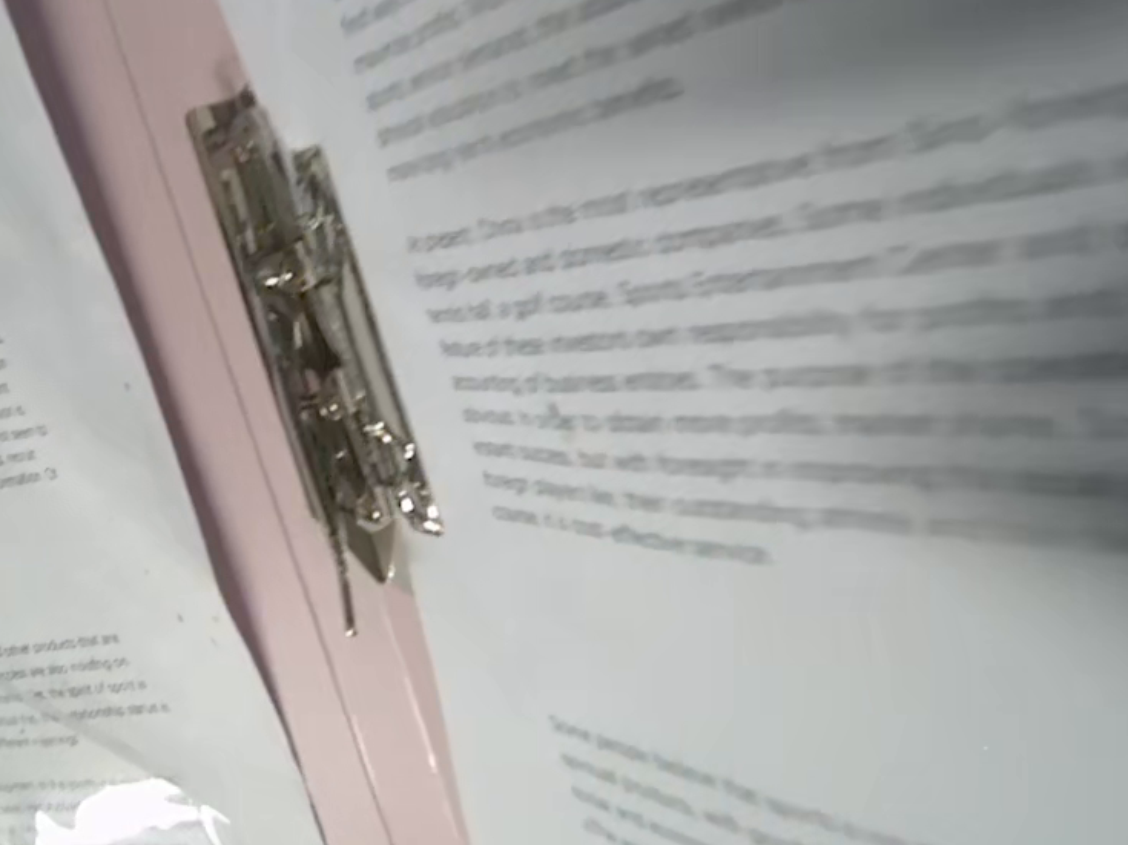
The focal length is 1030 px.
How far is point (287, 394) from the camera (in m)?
0.194
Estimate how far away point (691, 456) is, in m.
0.133
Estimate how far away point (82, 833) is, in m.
0.270
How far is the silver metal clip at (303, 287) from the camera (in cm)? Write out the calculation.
Real size ≈ 8.7 cm
Edge pixels: (243, 92), (394, 576)
Size in pixels = √((394 − 243)² + (576 − 92)²) = 507 px
Depth = focal length × real size / size in pixels = 1030 × 8.7 / 507 = 17.7 cm
